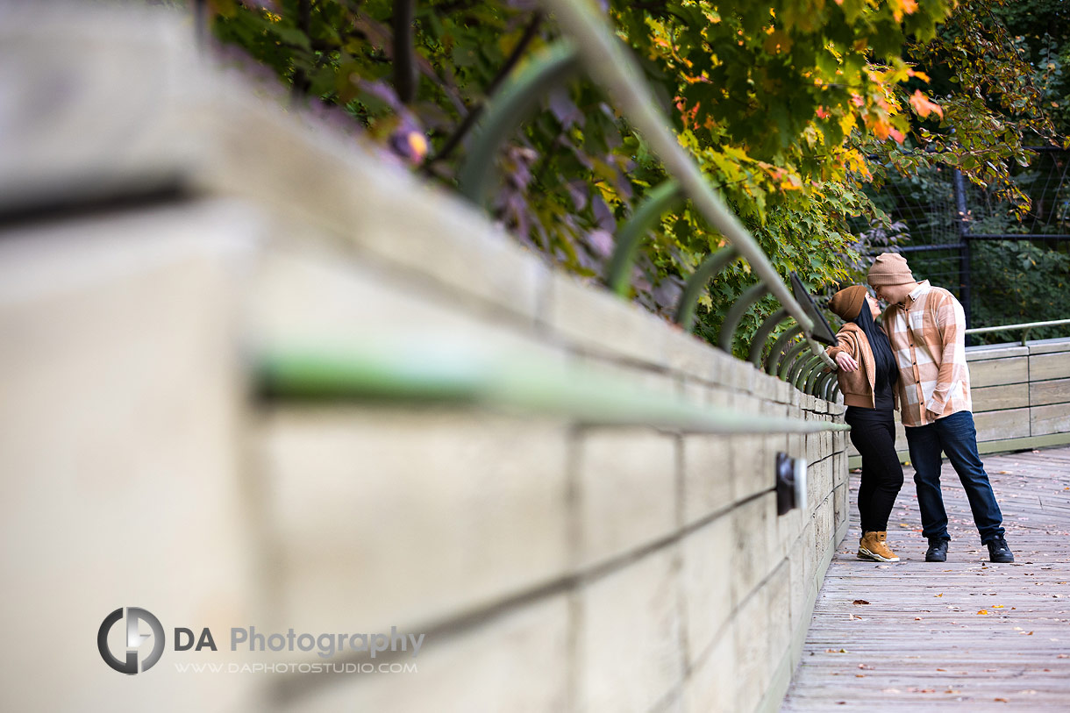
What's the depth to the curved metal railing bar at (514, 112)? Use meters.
3.07 m
